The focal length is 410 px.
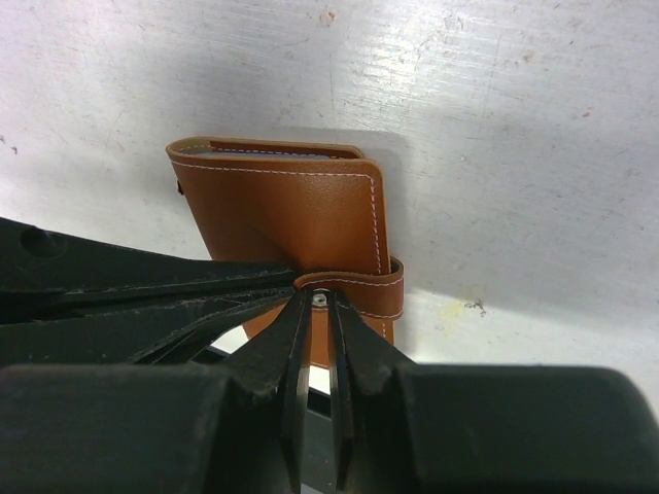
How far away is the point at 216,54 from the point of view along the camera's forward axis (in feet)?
0.404

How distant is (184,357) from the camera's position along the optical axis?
0.144m

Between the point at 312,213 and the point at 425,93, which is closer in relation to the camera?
the point at 425,93

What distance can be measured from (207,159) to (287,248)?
0.040 m

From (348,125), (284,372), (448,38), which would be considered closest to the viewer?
(284,372)

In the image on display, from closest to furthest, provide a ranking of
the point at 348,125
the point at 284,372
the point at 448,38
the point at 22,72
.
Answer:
1. the point at 284,372
2. the point at 448,38
3. the point at 348,125
4. the point at 22,72

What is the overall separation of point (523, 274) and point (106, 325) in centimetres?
12.0

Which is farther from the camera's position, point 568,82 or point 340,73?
point 340,73

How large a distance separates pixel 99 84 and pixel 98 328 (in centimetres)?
10.3

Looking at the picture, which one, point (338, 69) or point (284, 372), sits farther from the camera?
point (338, 69)

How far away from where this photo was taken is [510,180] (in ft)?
0.366

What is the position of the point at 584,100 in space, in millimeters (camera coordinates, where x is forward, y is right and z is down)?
(93, 59, -34)

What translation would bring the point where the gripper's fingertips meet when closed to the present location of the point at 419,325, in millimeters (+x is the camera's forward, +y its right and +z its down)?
(14, 40, 14)

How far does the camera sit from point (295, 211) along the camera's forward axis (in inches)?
5.11

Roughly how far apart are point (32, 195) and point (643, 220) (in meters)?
0.275

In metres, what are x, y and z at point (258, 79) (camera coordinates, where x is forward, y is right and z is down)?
(0.123, -0.021, -0.050)

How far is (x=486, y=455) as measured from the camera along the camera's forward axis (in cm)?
2.9

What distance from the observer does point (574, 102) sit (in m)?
0.094

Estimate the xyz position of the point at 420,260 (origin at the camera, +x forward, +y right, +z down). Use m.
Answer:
(0.142, 0.033, 0.005)

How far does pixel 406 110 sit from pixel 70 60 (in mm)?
127

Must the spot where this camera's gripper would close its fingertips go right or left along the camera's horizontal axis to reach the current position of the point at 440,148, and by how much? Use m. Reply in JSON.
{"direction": "right", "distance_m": 0.035}

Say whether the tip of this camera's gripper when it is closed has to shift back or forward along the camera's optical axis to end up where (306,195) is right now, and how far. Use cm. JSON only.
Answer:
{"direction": "back", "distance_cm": 2.5}

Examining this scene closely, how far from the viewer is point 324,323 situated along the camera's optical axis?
0.528ft

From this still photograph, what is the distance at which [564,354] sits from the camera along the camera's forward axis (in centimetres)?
14.2

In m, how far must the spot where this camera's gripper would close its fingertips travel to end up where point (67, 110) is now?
0.130

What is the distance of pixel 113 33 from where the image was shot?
5.25 inches
